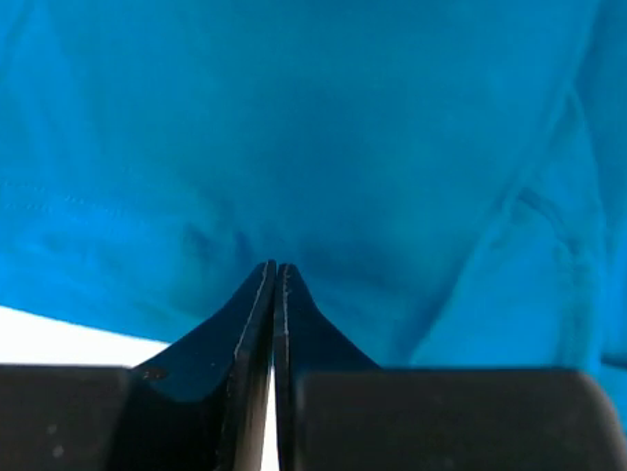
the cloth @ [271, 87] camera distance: 0.139 m
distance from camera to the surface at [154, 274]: 0.174 m
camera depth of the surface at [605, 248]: 0.150 m
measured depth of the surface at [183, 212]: 0.163 m
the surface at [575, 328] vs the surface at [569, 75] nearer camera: the surface at [569, 75]
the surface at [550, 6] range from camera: 0.122 m
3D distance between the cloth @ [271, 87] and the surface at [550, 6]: 0.069 m
